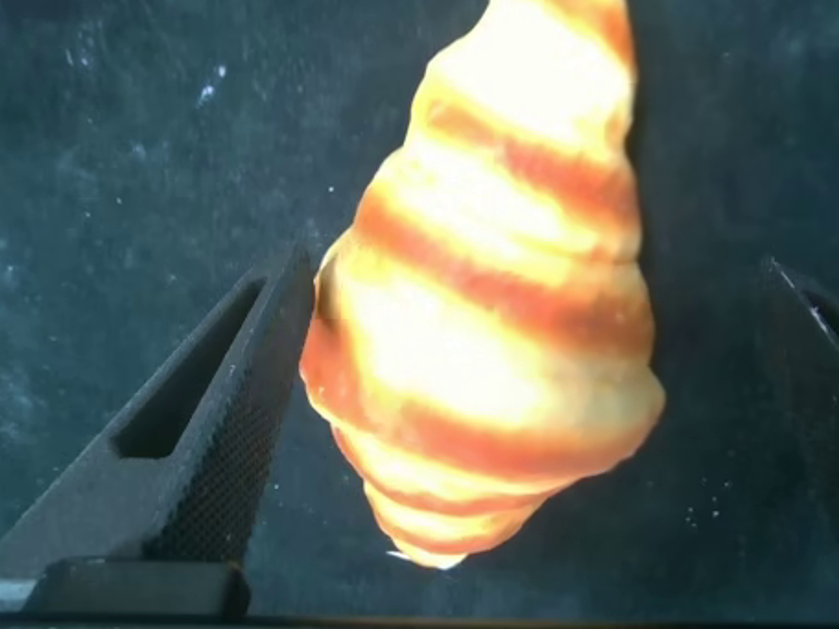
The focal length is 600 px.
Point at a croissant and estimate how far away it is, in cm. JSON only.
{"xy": [489, 279], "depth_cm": 11.1}
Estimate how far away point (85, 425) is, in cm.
17.6
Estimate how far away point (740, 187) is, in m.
0.143
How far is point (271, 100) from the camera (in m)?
0.140
